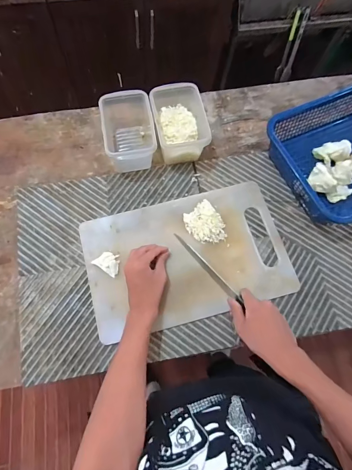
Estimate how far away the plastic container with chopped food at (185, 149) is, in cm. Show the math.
Edge pixels: (173, 83), (191, 161)
True size ≈ 17.6 cm
Size in the image = sqrt((191 - 173)^2 + (161 - 83)^2) = 80 px
Focal length ≈ 300 px
Distance = focal length * true size / size in the image = 300 * 17.6 / 80 = 66.0 cm
